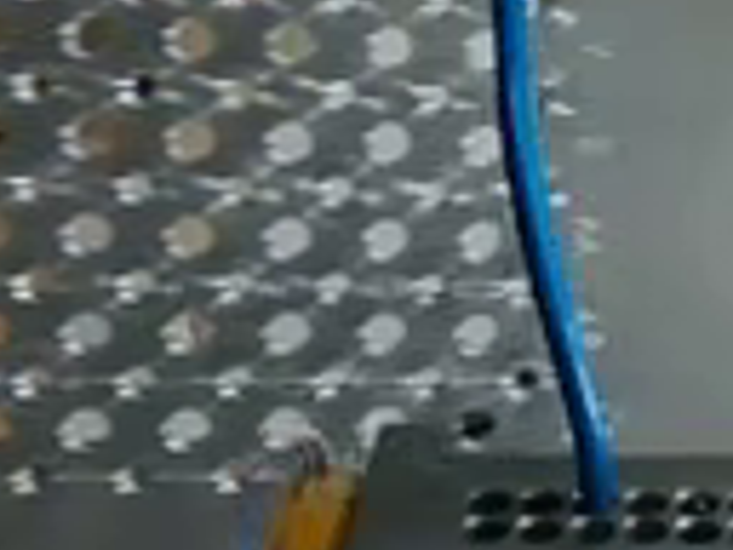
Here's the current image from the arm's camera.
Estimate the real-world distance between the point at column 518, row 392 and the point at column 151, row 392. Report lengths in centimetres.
about 7.6 cm
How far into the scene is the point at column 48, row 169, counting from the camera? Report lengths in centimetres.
about 36.3 cm
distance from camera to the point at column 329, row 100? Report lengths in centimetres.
about 36.1 cm
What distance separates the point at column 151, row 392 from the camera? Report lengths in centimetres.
about 36.7 cm
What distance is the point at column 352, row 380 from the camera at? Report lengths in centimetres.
about 36.7 cm
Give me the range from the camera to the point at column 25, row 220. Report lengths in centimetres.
about 36.4 cm
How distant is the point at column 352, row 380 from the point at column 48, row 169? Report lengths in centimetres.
about 7.5 cm
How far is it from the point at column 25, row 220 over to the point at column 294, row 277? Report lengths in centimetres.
about 5.5 cm
